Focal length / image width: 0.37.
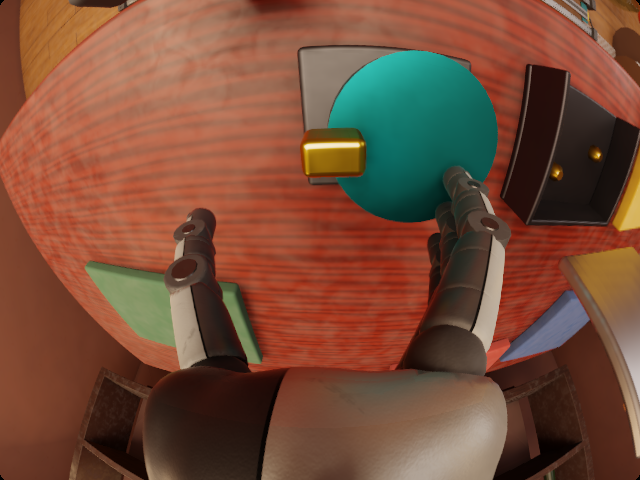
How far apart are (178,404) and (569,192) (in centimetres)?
41.7

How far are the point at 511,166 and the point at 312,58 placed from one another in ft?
0.744

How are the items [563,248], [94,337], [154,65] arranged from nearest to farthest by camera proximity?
[154,65]
[563,248]
[94,337]

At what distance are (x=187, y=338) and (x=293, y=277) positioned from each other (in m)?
0.258

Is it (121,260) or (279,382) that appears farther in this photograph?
(121,260)

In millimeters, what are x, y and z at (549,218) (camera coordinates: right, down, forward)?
(252, -24, 176)

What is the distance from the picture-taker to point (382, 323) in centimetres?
39.2

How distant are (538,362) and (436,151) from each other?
3.004 meters

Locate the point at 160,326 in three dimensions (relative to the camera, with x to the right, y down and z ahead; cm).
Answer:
(-34.3, 18.6, 41.1)

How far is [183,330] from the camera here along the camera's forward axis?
0.066m

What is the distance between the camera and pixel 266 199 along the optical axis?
0.245 meters

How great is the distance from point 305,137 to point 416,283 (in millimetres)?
290

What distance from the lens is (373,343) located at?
1.451 feet

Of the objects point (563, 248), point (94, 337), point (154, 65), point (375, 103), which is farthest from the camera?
point (94, 337)

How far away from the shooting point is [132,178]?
225mm

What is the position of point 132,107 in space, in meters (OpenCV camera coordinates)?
(-0.199, -0.141, 0.171)

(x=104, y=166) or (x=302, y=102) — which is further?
(x=104, y=166)

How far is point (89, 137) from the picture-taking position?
183mm

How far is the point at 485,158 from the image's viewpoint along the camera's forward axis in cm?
11.1

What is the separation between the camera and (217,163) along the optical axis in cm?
21.9

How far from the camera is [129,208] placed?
0.254 m

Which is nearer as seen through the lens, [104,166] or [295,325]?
[104,166]

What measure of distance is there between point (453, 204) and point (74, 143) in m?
0.426
